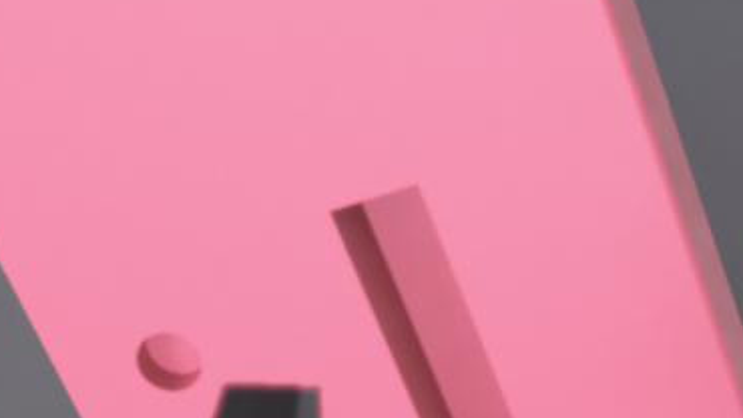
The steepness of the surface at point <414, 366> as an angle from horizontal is 90 degrees.
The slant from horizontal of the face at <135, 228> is 0 degrees.
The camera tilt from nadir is 25 degrees.
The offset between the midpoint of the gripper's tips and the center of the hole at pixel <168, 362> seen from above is 1.7 in.
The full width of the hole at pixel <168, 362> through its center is 0.3 in.
